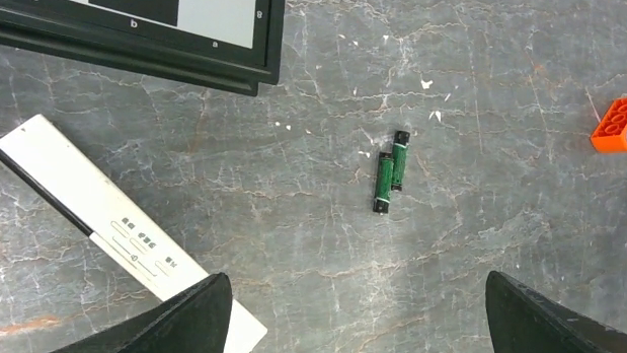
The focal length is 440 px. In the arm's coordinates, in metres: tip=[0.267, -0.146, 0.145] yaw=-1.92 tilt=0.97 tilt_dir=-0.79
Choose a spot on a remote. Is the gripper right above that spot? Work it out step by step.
Remote: pixel (35, 151)
Going straight down, the gripper lands at: (240, 253)
Offset right in the picture ≈ -0.096 m
Offset up in the picture ≈ 0.051 m
Picture right, in the arm's axes = (cos(yaw), sin(yaw)) = (cos(-1.92), sin(-1.92)) = (-0.342, -0.940)
Picture up, in the arm's axes = (-sin(yaw), cos(yaw)) = (0.940, -0.342)
Move = offset right * picture right + offset up * picture up = -0.096 * (-0.342, -0.940) + 0.051 * (0.940, -0.342) = (0.081, 0.073) m
Goal = tip + move = (0.267, -0.146) + (0.081, 0.073) = (0.348, -0.073) m
Length of the move = sqrt(0.081^2 + 0.073^2) = 0.109 m
Lined up (within 0.02 m)? 0.109 >= 0.02, so no
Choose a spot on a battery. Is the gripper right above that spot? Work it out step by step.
Battery: pixel (384, 161)
Going straight down, the gripper lands at: (240, 253)
Offset right in the picture ≈ 0.099 m
Offset up in the picture ≈ 0.059 m
Picture right, in the arm's axes = (cos(yaw), sin(yaw)) = (cos(-1.92), sin(-1.92)) = (-0.342, -0.940)
Picture up, in the arm's axes = (-sin(yaw), cos(yaw)) = (0.940, -0.342)
Move = offset right * picture right + offset up * picture up = 0.099 * (-0.342, -0.940) + 0.059 * (0.940, -0.342) = (0.022, -0.113) m
Goal = tip + move = (0.267, -0.146) + (0.022, -0.113) = (0.289, -0.259) m
Length of the move = sqrt(0.022^2 + (-0.113)^2) = 0.115 m
Lined up (within 0.02 m)? 0.115 >= 0.02, so no
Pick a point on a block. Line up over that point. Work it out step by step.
Block: pixel (620, 136)
Going straight down, the gripper lands at: (240, 253)
Offset right in the picture ≈ 0.361 m
Offset up in the picture ≈ 0.096 m
Picture right, in the arm's axes = (cos(yaw), sin(yaw)) = (cos(-1.92), sin(-1.92)) = (-0.342, -0.940)
Picture up, in the arm's axes = (-sin(yaw), cos(yaw)) = (0.940, -0.342)
Move = offset right * picture right + offset up * picture up = 0.361 * (-0.342, -0.940) + 0.096 * (0.940, -0.342) = (-0.033, -0.372) m
Goal = tip + move = (0.267, -0.146) + (-0.033, -0.372) = (0.234, -0.518) m
Length of the move = sqrt((-0.033)^2 + (-0.372)^2) = 0.373 m
Lined up already (within 0.02 m)? 0.373 >= 0.02, so no
